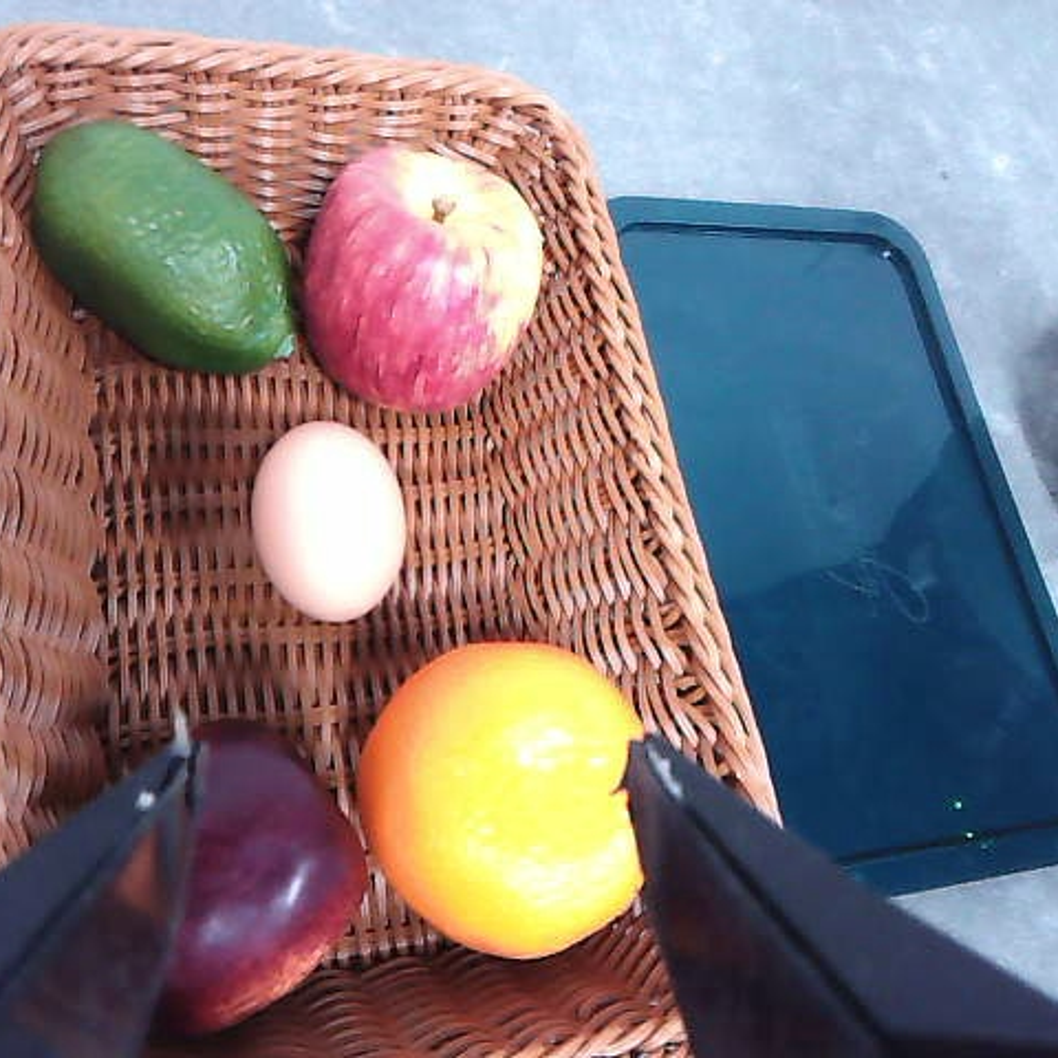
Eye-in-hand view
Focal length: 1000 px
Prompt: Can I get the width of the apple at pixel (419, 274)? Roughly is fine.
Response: roughly 7 cm

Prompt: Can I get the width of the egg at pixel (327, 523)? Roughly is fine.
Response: roughly 4 cm

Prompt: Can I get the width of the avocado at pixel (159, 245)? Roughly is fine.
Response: roughly 5 cm

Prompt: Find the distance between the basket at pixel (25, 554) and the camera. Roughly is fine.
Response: The camera is 25 cm from the basket at pixel (25, 554).

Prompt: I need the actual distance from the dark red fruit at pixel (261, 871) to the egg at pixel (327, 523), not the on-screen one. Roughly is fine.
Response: Looks like 9 cm.

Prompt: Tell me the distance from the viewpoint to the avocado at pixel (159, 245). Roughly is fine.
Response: It's roughly 28 cm from the lens.

